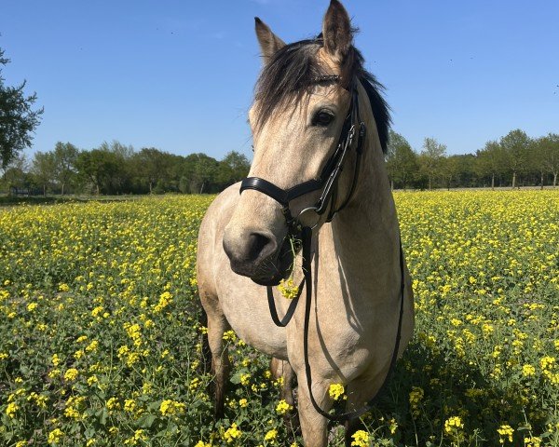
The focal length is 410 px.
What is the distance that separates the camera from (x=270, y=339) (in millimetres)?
2928

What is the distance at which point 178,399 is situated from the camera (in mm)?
3051

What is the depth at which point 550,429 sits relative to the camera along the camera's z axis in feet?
8.42

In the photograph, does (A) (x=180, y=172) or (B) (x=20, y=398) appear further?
(A) (x=180, y=172)

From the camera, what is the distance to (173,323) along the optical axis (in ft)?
14.2

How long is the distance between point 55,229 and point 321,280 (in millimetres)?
13430

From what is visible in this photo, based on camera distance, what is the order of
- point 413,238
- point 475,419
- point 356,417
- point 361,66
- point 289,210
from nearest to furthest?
point 289,210 < point 361,66 < point 356,417 < point 475,419 < point 413,238

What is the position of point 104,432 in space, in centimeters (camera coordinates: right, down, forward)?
(-124, 148, 290)

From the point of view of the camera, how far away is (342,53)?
67.3 inches

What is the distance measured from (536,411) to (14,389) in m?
4.26

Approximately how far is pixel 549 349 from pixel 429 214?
12.1 m

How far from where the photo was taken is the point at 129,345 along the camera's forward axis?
4.58m

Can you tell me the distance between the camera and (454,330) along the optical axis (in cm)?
420

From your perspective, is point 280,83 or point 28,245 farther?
point 28,245

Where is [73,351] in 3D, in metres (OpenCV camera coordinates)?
(-2.32, 1.44, 4.59)

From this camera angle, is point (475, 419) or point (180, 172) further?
point (180, 172)

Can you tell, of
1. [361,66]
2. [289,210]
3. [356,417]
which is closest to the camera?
[289,210]

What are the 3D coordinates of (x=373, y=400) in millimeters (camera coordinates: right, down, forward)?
(564, 1069, 2463)

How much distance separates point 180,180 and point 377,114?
67990mm

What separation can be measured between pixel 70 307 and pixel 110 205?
1902 cm

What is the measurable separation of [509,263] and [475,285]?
1321mm

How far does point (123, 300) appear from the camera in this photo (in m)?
5.68

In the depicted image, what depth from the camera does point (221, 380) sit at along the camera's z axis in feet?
12.2
